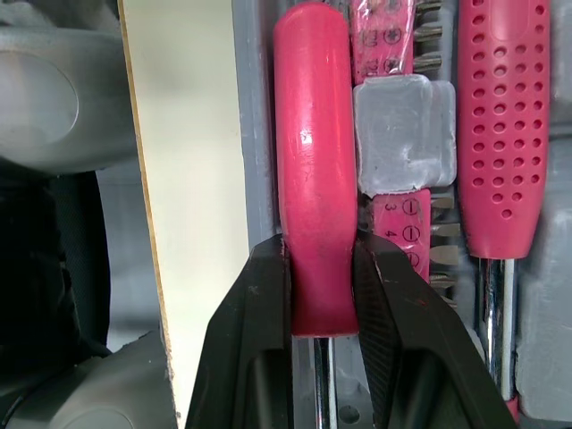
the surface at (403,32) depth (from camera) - 9.6 cm
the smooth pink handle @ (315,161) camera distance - 8.5 cm
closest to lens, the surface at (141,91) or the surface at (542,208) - The surface at (542,208)
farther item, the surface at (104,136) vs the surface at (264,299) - The surface at (104,136)
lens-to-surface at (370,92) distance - 9.4 cm
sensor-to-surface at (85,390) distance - 25.2 cm
